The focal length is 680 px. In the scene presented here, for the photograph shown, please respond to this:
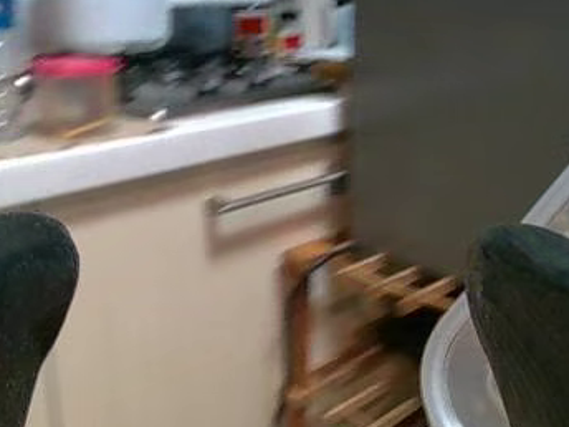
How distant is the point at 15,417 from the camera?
0.263 ft

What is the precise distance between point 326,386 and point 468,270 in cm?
78.0

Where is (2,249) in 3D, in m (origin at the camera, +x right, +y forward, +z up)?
(-0.034, 0.077, -0.004)

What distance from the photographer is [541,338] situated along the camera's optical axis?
0.277ft

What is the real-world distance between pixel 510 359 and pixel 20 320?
0.064 meters

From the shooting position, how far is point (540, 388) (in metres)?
0.086

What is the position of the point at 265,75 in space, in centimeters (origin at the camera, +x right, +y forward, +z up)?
(-2.6, 88.3, 18.2)

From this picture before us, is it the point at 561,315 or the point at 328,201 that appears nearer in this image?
the point at 561,315

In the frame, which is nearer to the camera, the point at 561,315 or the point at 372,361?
the point at 561,315

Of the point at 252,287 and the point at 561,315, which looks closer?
the point at 561,315

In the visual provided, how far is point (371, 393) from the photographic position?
32.42 inches

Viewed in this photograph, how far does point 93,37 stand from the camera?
3.062 ft

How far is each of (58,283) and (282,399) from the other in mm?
837

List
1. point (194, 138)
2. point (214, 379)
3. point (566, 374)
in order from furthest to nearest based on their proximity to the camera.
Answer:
point (214, 379), point (194, 138), point (566, 374)

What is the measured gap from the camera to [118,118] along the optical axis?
28.09 inches

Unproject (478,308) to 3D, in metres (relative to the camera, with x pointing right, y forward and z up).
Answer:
(0.029, 0.105, -0.014)

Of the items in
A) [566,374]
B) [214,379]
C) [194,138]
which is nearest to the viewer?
[566,374]

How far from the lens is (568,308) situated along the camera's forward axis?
0.257ft

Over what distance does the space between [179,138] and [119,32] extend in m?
0.350

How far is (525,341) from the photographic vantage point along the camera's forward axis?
8.9 cm

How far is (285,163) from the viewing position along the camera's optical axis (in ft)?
2.621

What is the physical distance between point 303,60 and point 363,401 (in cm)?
49.4

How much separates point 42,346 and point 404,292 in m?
0.670
